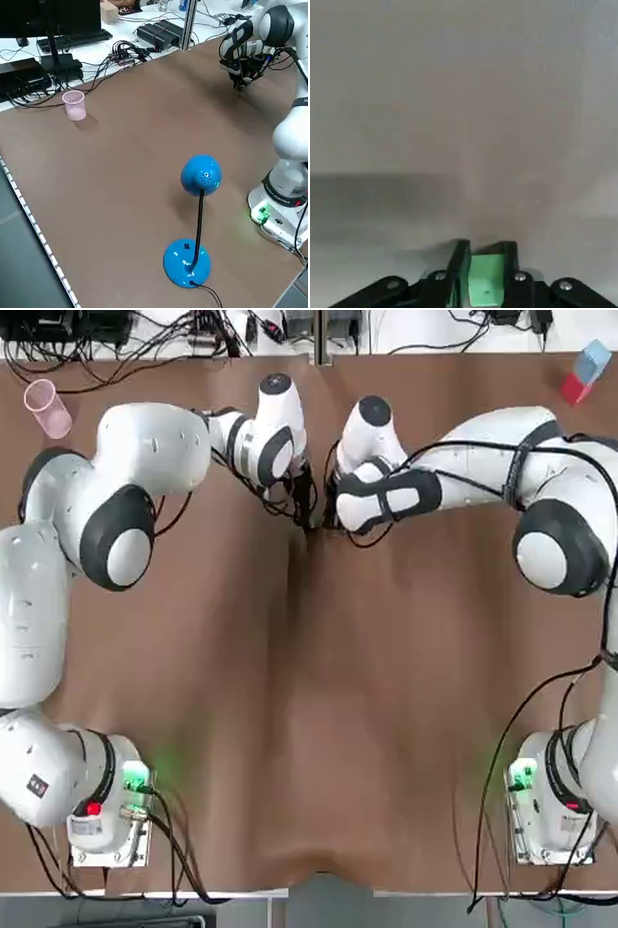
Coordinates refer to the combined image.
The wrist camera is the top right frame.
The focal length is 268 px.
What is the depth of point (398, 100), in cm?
12.7
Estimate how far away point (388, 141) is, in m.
0.13
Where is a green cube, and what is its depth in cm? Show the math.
Location: (486, 286)
Edge pixels: (486, 254), (486, 306)
Size in pixels = 306 - 254 = 52 px
True size ≈ 2.7 cm
Distance from the camera = focal length · true size / size in pixels = 268 · 2.7 / 52 = 13.9 cm
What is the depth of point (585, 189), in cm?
13.2
